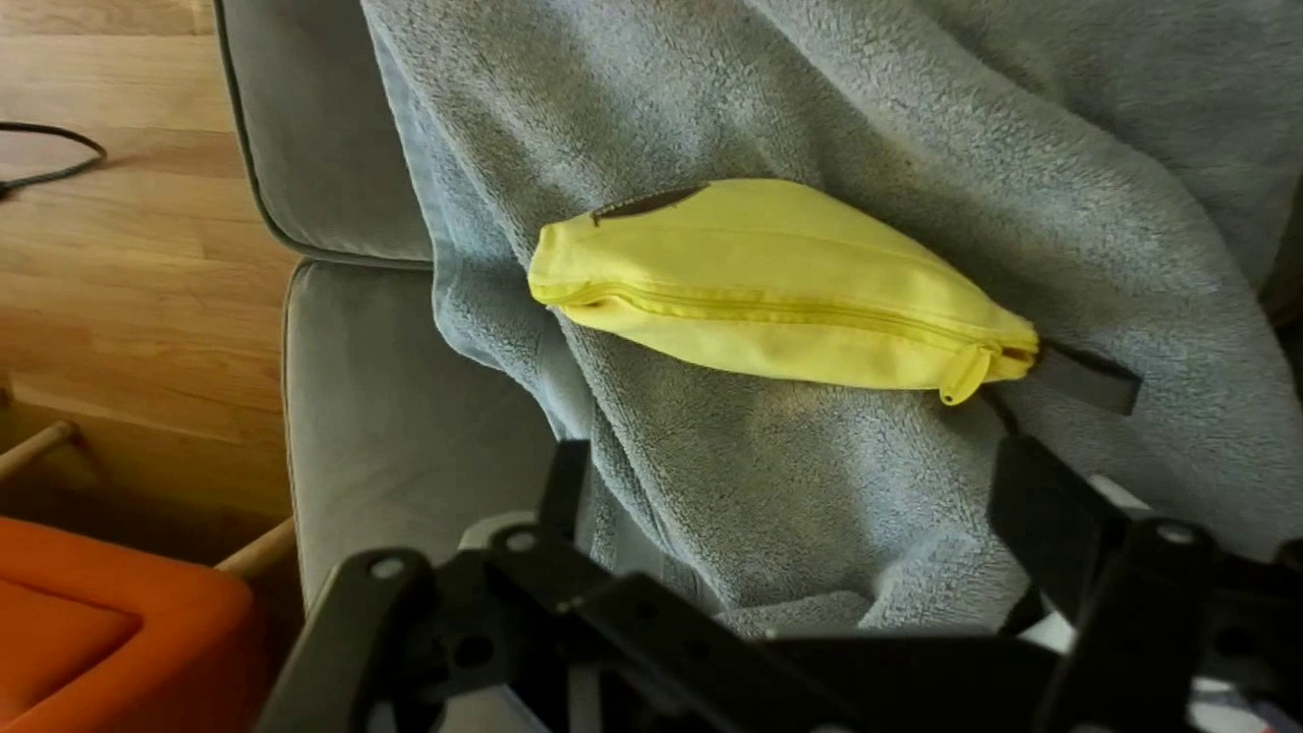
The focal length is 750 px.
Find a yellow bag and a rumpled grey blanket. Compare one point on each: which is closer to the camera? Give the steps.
Yellow bag: pixel (785, 281), depth: about 28.7 cm
Rumpled grey blanket: pixel (855, 500), depth: about 34.0 cm
Compare the depths: 28.7 < 34.0
Answer: yellow bag
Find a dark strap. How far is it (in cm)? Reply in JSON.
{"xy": [1089, 377], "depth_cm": 25.8}
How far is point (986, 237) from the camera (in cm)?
30.5
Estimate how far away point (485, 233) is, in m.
0.395
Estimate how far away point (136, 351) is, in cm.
116.4
